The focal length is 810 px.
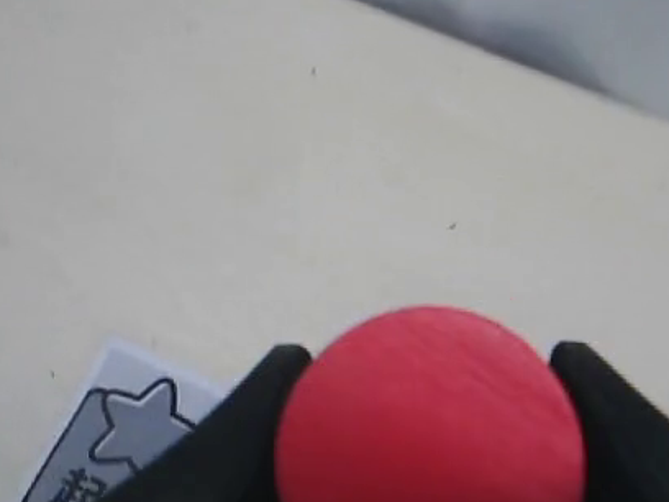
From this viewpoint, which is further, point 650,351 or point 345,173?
point 345,173

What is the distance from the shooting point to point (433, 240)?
34.5cm

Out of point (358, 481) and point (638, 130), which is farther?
point (638, 130)

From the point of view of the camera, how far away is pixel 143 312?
337 millimetres

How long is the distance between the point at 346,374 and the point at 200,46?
1.034 feet

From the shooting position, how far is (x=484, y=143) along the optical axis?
36.2 centimetres

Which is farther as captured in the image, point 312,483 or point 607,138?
point 607,138

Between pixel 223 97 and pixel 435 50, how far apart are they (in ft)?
0.34

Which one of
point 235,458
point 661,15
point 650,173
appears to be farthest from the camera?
point 650,173

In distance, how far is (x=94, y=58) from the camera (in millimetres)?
382

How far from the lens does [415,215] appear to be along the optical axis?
0.35m

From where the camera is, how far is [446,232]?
34.7 cm

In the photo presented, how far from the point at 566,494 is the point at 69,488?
0.861ft

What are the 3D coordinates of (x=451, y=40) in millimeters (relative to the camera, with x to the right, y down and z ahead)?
(56, -102, 383)

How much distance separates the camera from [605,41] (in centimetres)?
35.1

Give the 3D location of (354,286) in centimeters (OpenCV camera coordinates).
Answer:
(0.9, 1.5, 33.9)

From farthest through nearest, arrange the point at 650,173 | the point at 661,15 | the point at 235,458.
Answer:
the point at 650,173 → the point at 661,15 → the point at 235,458

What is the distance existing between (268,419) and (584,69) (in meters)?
0.32

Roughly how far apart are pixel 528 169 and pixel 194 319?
15.9 centimetres

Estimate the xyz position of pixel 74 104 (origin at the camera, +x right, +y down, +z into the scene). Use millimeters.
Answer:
(-116, -66, 373)

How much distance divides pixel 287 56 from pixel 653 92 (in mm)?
172

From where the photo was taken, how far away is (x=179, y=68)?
37.9 cm

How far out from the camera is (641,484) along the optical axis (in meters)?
0.08
